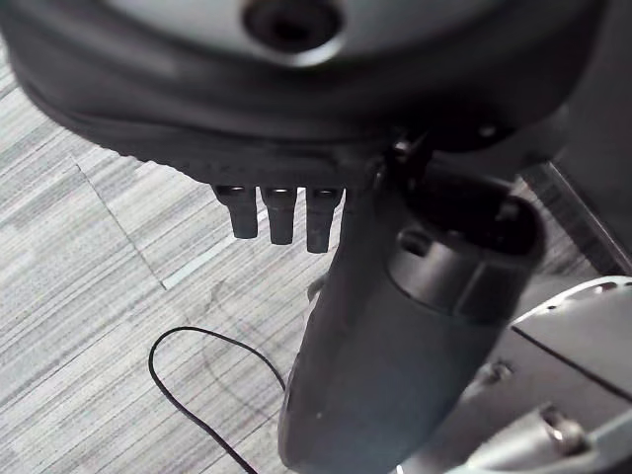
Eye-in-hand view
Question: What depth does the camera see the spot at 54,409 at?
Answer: The camera is 59.7 cm from the spot at 54,409.

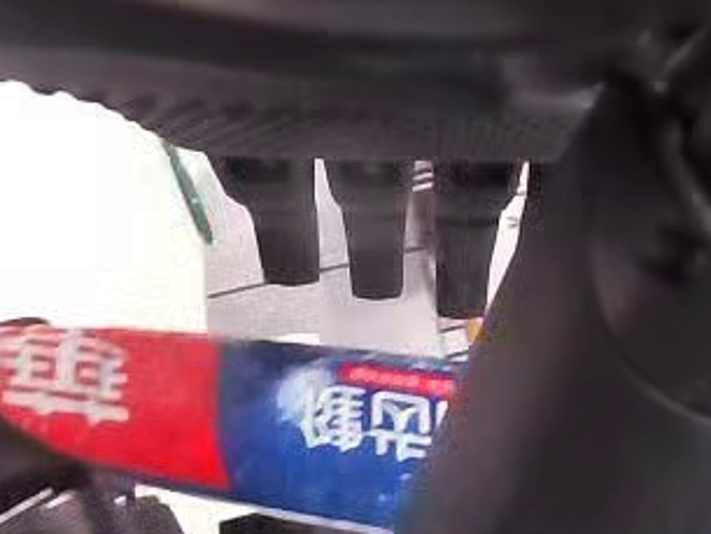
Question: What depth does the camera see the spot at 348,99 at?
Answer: The camera is 6.7 cm from the spot at 348,99.

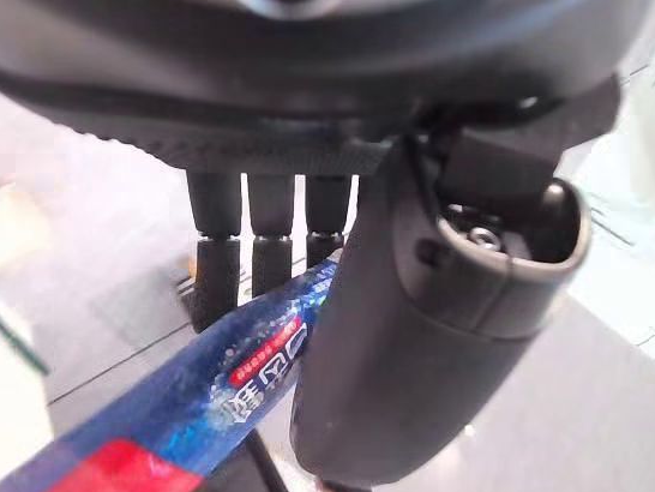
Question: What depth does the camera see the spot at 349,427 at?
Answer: The camera is 8.2 cm from the spot at 349,427.

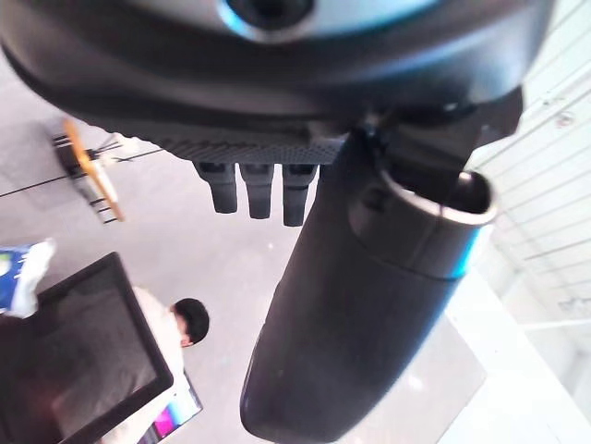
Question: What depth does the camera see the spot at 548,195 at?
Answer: The camera is 178.7 cm from the spot at 548,195.

